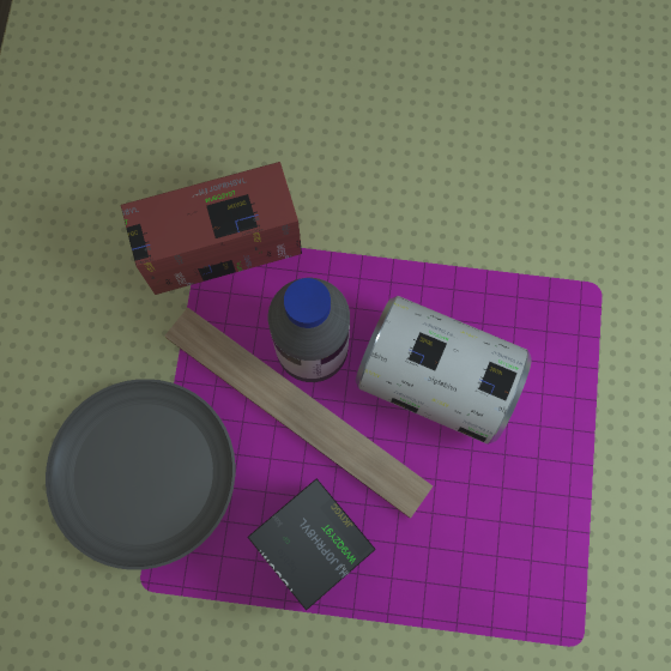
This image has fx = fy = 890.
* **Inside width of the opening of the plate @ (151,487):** 13.5 cm
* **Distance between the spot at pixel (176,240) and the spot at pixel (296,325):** 12.3 cm
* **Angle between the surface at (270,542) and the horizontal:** 0°
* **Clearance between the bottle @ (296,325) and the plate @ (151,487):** 6.1 cm
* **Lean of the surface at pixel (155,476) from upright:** 90°
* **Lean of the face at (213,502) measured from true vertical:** 64°
